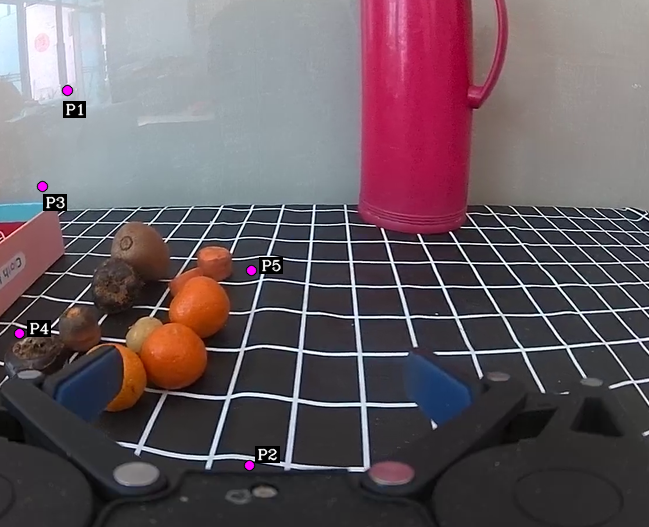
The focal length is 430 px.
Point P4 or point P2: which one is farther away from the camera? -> Point P4, it's more distant.
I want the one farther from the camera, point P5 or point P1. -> Point P1 is further.
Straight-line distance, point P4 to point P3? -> I'd say 41.8cm.
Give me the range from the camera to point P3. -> About 58.8cm from the camera.
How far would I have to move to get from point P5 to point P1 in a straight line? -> Approximately 43.1cm.
